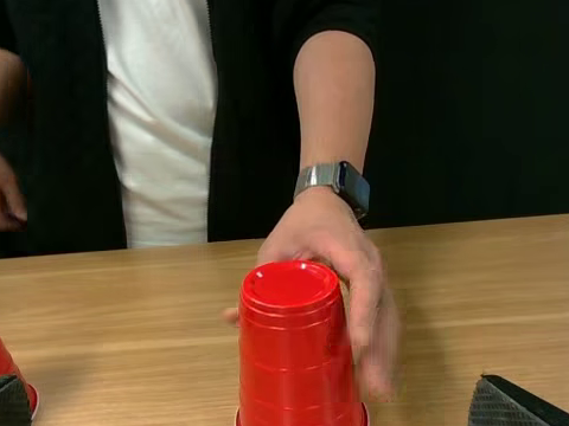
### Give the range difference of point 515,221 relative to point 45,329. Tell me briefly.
In this image, point 515,221 is behind point 45,329 by roughly 168 millimeters.

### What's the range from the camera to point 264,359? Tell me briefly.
Point 264,359 appears at a camera distance of 273 millimeters.

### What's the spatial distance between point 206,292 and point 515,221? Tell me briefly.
The distance of point 206,292 from point 515,221 is about 415 millimeters.

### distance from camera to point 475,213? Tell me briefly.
Point 475,213 appears at a camera distance of 848 millimeters.

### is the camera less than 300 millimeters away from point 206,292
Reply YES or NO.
NO.

